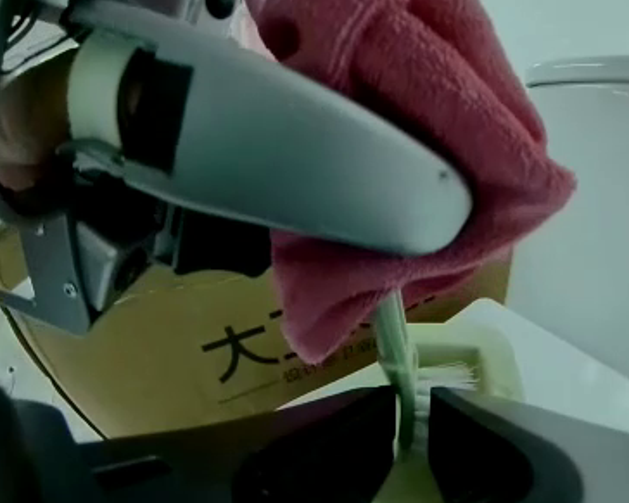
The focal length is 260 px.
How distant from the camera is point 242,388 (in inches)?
14.08

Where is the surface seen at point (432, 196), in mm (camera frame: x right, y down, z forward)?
(28, -14, 59)

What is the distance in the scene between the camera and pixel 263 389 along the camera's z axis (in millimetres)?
366

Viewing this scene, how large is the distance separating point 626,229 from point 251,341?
0.436 metres

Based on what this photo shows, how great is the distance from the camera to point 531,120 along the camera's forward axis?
5.6cm

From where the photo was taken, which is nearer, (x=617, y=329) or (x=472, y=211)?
(x=472, y=211)

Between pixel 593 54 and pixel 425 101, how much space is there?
510mm

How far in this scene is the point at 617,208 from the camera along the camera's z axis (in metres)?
0.126

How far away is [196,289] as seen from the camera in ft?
0.989

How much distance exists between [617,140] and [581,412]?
25.0 cm

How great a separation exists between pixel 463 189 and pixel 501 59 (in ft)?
0.145

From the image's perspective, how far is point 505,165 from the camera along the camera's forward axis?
0.173ft

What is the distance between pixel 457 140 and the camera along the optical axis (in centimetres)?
5.6

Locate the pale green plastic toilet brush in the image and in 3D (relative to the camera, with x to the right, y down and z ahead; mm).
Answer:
(396, 337), at (24, 27, 76)

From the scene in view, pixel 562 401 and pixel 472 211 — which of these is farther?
pixel 562 401

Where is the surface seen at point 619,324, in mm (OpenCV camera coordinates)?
(285, 71, 131)

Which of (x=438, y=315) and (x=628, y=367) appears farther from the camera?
(x=438, y=315)

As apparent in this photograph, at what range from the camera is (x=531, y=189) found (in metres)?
0.052
